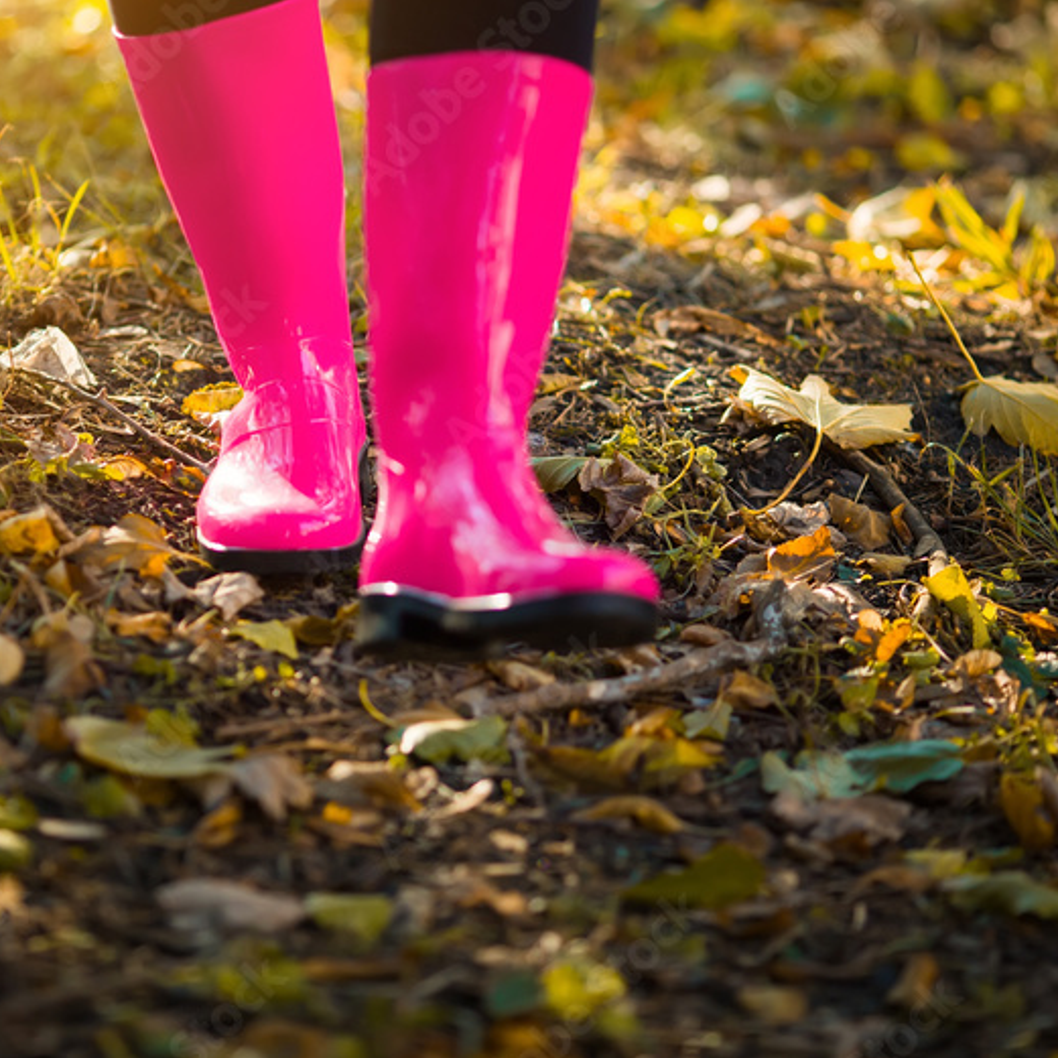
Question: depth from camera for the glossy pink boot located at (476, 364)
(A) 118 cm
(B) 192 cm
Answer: (A)

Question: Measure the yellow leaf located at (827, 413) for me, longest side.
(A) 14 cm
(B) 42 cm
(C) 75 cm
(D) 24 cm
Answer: (A)

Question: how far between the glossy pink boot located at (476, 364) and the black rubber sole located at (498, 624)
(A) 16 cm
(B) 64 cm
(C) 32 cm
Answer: (A)

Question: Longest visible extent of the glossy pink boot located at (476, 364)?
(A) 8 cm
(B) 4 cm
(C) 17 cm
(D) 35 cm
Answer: (D)

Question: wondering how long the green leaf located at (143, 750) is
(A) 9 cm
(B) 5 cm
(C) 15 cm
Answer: (A)

